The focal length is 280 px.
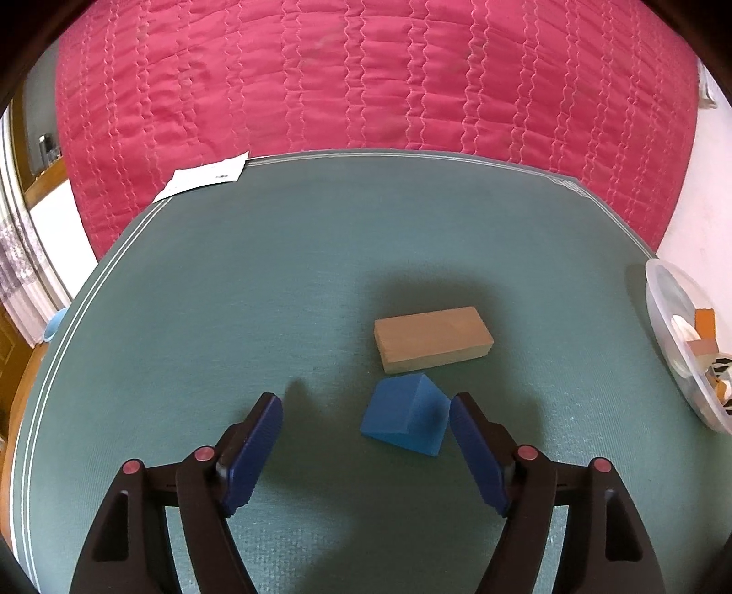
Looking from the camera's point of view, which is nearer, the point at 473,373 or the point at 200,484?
the point at 200,484

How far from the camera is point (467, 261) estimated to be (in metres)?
0.21

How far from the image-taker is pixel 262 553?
8.2 cm

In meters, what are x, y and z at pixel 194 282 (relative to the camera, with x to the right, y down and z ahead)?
(-0.135, -0.030, 0.189)

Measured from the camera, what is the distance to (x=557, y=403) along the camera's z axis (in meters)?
0.13

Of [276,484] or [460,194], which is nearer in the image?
[276,484]

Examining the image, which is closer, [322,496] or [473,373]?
[322,496]

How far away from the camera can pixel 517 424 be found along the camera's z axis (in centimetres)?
12.2

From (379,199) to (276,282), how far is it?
0.15 metres

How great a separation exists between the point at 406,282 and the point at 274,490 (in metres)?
0.15

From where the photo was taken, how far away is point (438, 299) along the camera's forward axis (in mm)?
178

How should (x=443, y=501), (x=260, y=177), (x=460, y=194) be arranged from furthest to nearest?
(x=260, y=177) > (x=460, y=194) > (x=443, y=501)

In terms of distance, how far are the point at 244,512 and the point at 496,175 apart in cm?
46.7

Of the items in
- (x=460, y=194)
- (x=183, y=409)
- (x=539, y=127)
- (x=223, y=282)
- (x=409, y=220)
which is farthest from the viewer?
(x=539, y=127)

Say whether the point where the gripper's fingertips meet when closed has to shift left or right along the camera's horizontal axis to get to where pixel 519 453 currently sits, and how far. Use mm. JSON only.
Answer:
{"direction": "right", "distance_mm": 45}

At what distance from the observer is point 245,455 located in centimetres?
7.4

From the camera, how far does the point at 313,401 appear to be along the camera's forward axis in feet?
0.43

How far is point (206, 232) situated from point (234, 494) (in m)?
0.25

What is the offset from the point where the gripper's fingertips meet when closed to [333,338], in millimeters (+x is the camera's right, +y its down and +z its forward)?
(-19, -25, 26)

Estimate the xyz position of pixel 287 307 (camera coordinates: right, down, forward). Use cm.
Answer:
(-5.0, -0.8, 17.2)

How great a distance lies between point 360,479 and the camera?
107 millimetres

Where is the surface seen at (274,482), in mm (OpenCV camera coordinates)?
(-41, 71, 104)

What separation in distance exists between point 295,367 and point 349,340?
3.3 centimetres

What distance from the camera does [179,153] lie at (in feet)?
1.21

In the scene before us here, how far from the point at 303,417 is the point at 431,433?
0.06m

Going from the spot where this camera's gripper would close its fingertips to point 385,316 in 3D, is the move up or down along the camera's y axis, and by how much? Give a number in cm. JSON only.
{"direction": "up", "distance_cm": 3.7}

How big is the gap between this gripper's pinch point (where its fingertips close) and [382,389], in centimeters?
1.0
